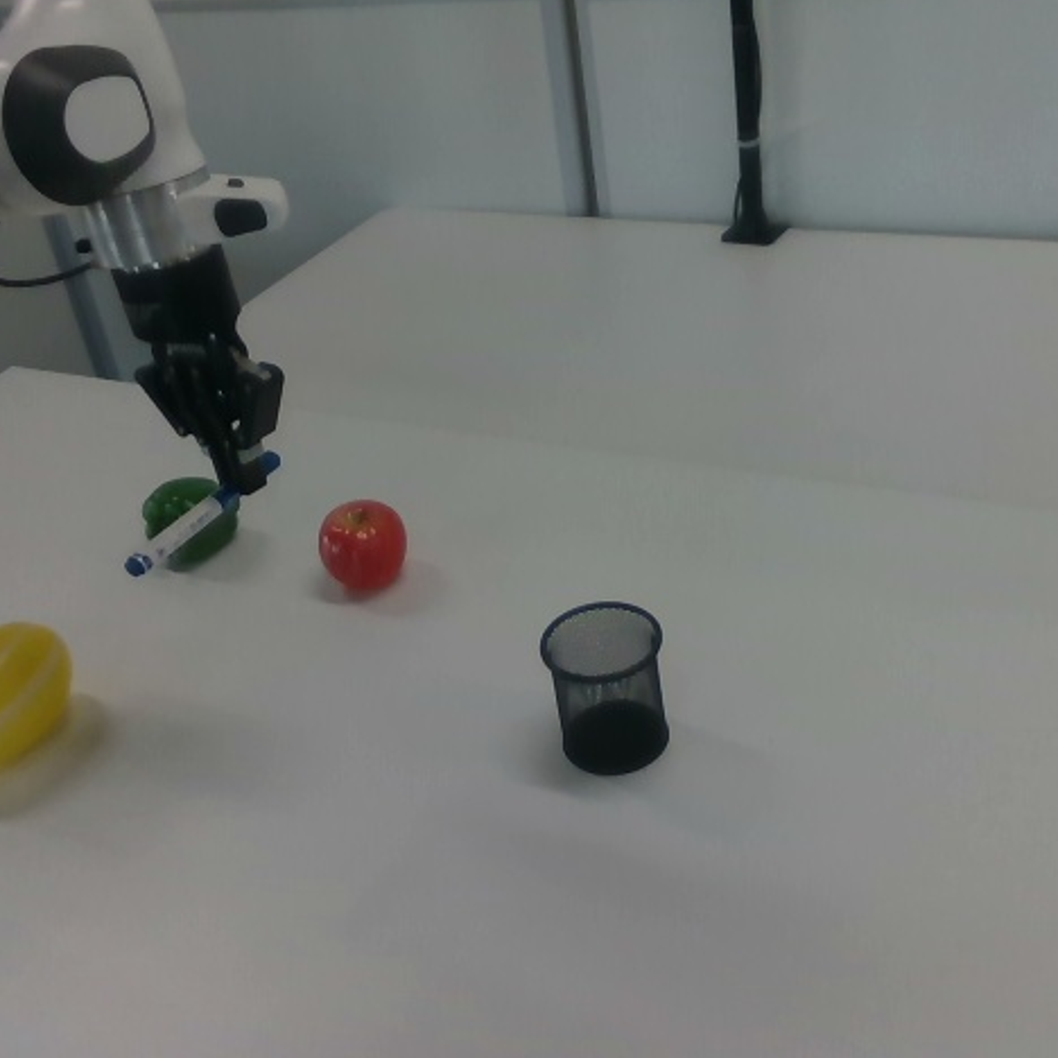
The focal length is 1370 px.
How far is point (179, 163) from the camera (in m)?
0.882
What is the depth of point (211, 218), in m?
0.892
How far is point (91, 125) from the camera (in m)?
0.790
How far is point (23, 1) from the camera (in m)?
0.817
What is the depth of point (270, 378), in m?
0.934
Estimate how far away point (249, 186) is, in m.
0.908
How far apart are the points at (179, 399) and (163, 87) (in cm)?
21.8
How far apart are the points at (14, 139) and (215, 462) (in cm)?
29.4
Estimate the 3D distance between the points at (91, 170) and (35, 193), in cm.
3.4
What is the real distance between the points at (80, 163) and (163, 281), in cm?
12.6
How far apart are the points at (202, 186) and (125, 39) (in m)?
0.100
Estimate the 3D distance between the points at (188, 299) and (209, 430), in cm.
11.7
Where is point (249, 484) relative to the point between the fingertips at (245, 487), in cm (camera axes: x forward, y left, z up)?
-1.7, -0.7, 0.1
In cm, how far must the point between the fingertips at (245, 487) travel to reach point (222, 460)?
2.6
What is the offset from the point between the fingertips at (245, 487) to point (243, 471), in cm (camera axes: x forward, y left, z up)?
-2.3, -0.4, 1.1
